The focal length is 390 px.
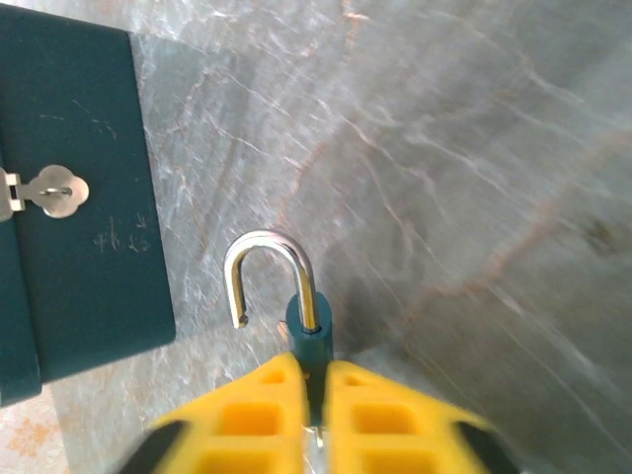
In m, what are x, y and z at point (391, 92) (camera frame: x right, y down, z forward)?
(0.017, -0.033, 0.090)

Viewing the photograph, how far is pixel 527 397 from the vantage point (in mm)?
77

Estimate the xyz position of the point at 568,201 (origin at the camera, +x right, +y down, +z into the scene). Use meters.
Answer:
(0.044, -0.006, 0.067)

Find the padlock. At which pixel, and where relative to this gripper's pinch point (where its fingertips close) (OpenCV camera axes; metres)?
(309, 341), offset (-0.003, -0.010, -0.003)

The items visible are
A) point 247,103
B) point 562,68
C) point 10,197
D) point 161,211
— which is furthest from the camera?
point 161,211

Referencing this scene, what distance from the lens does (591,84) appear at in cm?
6.3

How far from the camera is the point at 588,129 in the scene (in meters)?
0.064

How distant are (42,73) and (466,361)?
7.97 inches

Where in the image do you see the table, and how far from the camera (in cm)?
[474, 149], 7.8 cm

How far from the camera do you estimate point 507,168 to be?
0.074m

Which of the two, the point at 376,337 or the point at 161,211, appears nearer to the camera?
the point at 376,337

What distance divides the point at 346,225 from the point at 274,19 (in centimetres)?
6.7

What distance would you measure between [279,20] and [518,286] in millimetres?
98

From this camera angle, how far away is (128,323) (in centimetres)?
18.5

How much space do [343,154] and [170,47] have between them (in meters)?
0.112

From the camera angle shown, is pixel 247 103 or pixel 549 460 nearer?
pixel 549 460

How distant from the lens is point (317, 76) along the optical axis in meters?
0.106

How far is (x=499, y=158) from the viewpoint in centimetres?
7.5

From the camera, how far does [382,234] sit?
0.097 metres
